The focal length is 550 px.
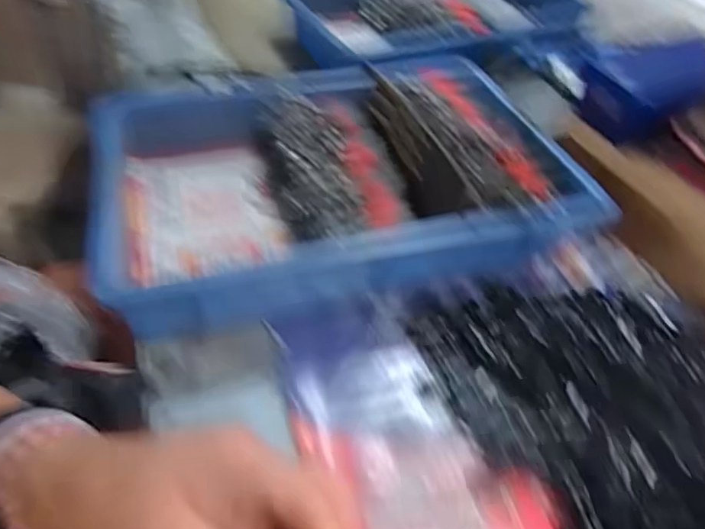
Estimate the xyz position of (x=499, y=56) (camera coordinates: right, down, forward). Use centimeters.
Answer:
(20.2, -28.8, 74.6)

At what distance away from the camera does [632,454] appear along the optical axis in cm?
37.0

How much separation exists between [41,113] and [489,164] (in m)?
1.055

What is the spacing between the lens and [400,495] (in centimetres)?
37.8

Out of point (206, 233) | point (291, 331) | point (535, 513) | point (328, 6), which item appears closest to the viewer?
point (535, 513)

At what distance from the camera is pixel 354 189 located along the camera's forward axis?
51.3cm

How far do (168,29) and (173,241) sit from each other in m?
0.563

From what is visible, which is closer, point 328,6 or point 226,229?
point 226,229

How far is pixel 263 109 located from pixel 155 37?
0.454 meters

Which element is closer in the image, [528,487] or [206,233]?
[528,487]

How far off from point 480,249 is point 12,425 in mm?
344

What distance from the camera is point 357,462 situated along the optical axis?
1.269 ft

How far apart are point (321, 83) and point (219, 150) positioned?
14.3 centimetres

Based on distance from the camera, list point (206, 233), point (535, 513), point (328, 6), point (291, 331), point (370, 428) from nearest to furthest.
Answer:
point (535, 513), point (370, 428), point (291, 331), point (206, 233), point (328, 6)

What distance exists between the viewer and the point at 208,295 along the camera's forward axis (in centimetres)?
42.4

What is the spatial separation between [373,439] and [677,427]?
20.3cm

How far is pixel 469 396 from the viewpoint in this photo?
1.400 feet

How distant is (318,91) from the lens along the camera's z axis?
624 millimetres

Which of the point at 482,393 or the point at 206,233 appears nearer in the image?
the point at 482,393

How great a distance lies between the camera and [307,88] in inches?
24.33

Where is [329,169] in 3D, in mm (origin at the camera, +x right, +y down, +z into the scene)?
(-22, -91, 526)

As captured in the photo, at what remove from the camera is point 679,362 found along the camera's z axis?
0.421 metres

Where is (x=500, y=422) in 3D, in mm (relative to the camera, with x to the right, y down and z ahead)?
(107, 114, 410)
